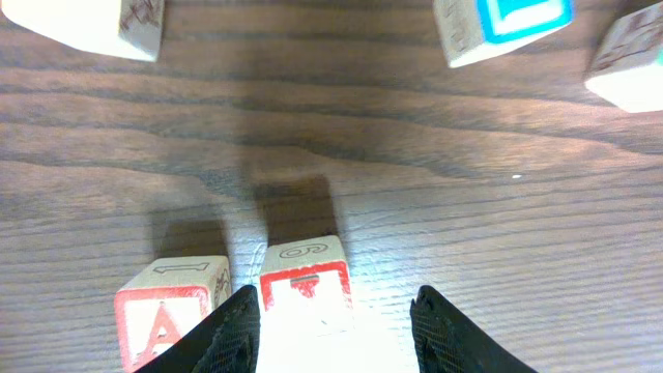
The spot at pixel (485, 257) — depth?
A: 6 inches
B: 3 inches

A

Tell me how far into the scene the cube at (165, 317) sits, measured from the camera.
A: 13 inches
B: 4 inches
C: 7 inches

B

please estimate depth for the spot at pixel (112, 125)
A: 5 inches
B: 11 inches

A

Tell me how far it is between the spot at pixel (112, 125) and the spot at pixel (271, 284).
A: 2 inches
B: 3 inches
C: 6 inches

B

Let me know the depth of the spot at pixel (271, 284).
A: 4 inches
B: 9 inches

A

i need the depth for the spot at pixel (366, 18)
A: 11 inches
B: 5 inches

B

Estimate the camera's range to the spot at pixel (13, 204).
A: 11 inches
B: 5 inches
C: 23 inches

B

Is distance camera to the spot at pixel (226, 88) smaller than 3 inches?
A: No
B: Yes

A

